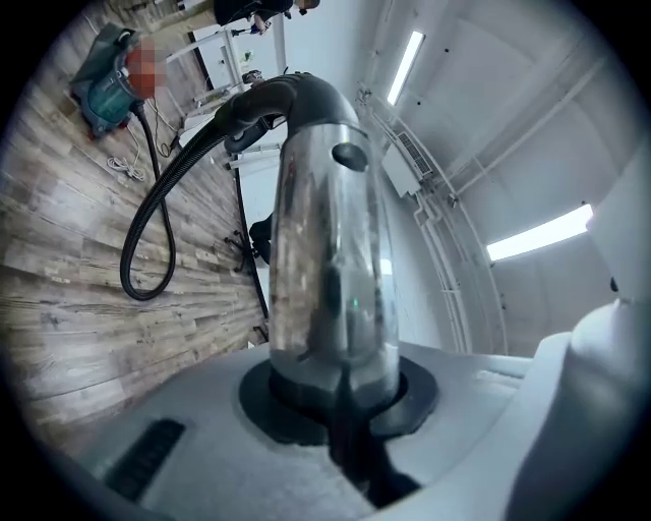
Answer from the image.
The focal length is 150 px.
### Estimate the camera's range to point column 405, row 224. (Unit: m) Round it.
about 2.69m

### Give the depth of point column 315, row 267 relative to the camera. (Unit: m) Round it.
about 0.06m

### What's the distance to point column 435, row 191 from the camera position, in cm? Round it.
about 224cm

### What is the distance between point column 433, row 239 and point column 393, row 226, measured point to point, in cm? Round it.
about 78cm

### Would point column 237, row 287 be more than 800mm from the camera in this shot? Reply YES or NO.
YES

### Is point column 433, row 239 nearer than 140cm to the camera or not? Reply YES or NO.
NO

